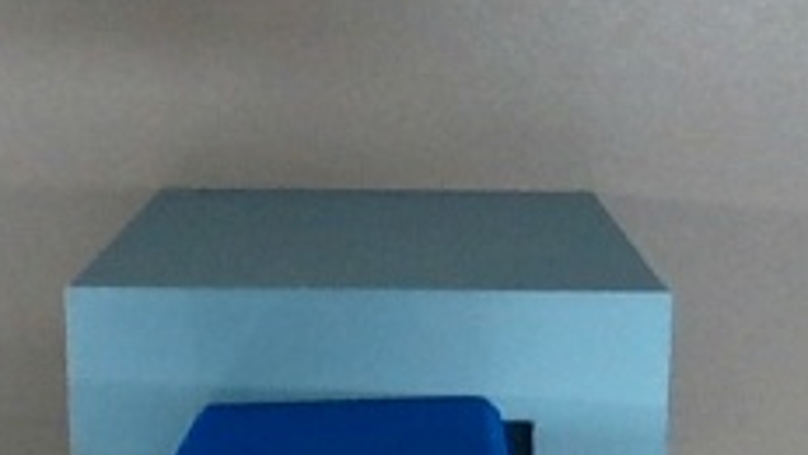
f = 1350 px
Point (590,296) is 3.3 inches above the table.
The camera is 10.8 inches above the table.
